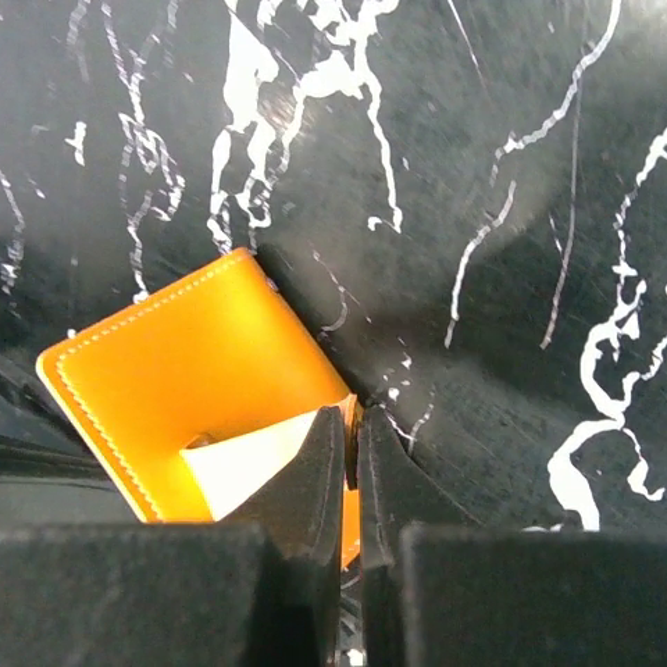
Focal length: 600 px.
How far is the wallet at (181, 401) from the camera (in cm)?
18.7
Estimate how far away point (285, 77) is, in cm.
18.1
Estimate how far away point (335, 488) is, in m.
0.093
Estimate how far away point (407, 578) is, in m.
0.033
